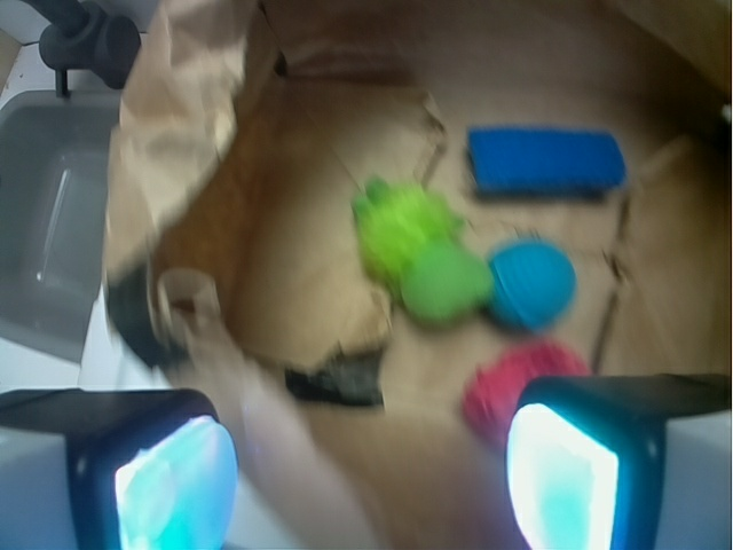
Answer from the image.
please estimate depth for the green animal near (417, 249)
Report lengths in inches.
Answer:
6.2 in
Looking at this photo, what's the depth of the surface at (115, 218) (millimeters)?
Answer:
92 mm
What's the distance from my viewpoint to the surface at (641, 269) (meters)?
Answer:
0.174 m
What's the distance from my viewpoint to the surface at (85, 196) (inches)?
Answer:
12.6 in
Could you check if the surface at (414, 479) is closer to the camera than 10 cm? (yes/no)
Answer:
no
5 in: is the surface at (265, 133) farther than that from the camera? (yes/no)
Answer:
yes
